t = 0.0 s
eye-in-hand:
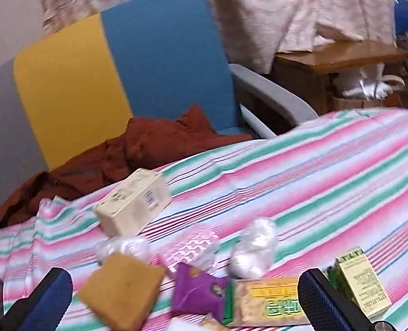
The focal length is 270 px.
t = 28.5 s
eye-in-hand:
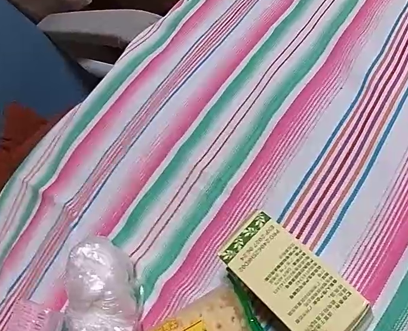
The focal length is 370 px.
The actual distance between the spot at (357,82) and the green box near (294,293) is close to 16 cm.
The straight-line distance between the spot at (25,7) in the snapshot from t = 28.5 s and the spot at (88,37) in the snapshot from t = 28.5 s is 38 cm.
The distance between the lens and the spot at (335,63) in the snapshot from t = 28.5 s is 26 cm.
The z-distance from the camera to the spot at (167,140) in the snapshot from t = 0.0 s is 50 cm.
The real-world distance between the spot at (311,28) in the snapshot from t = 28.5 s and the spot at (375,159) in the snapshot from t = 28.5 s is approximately 15 cm.
